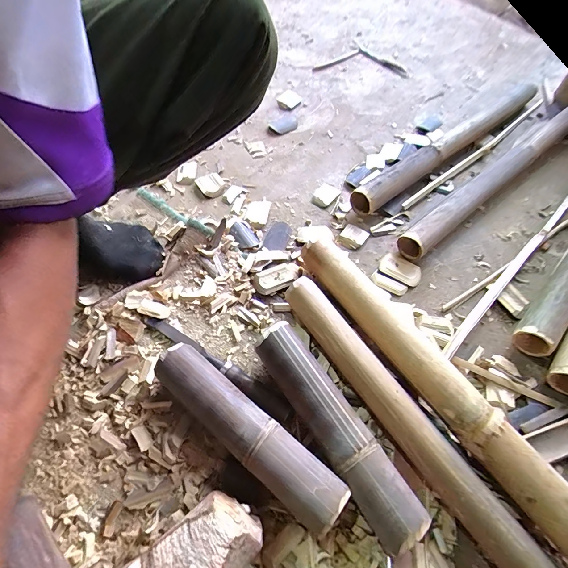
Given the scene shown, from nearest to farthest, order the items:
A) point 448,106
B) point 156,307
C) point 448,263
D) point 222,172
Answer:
point 156,307
point 448,263
point 222,172
point 448,106

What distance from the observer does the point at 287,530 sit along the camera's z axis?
1.165ft

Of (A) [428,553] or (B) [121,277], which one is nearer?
(A) [428,553]

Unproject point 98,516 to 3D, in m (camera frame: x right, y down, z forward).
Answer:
(-0.209, 0.261, 0.365)

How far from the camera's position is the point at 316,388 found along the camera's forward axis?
15.03 inches

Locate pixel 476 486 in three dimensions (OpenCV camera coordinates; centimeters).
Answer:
(20.4, 21.5, 34.4)

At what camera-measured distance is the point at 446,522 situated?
369mm

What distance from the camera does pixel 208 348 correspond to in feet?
1.540

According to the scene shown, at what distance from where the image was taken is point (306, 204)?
62.1cm

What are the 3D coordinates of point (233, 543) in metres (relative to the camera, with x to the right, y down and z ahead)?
(-0.047, 0.245, 0.307)

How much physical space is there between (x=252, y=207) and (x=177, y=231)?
0.144m

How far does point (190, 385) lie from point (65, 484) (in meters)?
0.182

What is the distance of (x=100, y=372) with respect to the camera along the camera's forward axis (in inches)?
17.29

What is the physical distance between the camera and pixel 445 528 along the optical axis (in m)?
0.366

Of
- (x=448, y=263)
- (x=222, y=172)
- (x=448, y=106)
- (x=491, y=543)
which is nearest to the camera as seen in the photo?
(x=491, y=543)

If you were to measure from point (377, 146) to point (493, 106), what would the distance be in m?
0.342

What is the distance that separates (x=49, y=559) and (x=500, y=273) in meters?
0.675

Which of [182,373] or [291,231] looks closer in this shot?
[182,373]

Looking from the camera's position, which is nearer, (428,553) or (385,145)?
(428,553)

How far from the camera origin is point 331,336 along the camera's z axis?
1.384 feet

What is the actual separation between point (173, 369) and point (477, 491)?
36.0cm

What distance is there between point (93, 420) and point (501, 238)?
2.335ft

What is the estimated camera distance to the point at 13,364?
0.198 meters
